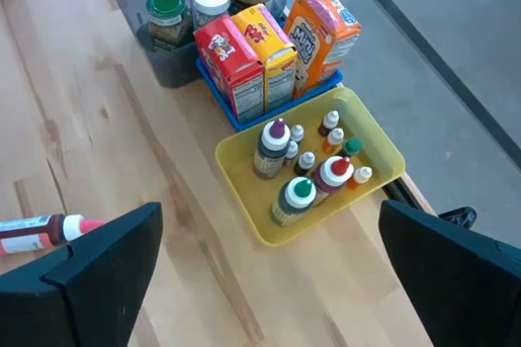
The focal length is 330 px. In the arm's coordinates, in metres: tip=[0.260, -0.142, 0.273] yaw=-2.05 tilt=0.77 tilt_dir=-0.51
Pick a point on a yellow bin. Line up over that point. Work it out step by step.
Yellow bin: at (255, 191)
Spot straight below the gripper: (249, 282)
Offset right in the picture ≈ 0.007 m
Offset up in the picture ≈ 0.107 m
Picture right, in the arm's axes = (cos(yaw), sin(yaw)) = (cos(-2.05), sin(-2.05)) = (-0.461, -0.887)
Picture up, in the arm's axes = (-sin(yaw), cos(yaw)) = (0.887, -0.461)
Move = offset right × picture right + offset up × picture up = 0.007 × (-0.461, -0.887) + 0.107 × (0.887, -0.461) = (0.092, -0.056) m
Target = tip + move = (0.260, -0.142) + (0.092, -0.056) = (0.352, -0.198) m
Distance to move = √(0.092² + (-0.056)²) = 0.108 m
Lined up before moving (within 0.02 m)? 0.108 ≥ 0.02, so no
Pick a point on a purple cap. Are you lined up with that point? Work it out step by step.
Purple cap: at (277, 129)
Spot straight below the gripper: (249, 282)
Offset right in the picture ≈ 0.024 m
Offset up in the picture ≈ 0.133 m
Picture right, in the arm's axes = (cos(yaw), sin(yaw)) = (cos(-2.05), sin(-2.05)) = (-0.461, -0.887)
Picture up, in the arm's axes = (-sin(yaw), cos(yaw)) = (0.887, -0.461)
Move = offset right × picture right + offset up × picture up = 0.024 × (-0.461, -0.887) + 0.133 × (0.887, -0.461) = (0.107, -0.083) m
Target = tip + move = (0.260, -0.142) + (0.107, -0.083) = (0.367, -0.225) m
Distance to move = √(0.107² + (-0.083)²) = 0.135 m
Lined up (within 0.02 m)? 0.135 ≥ 0.02, so no
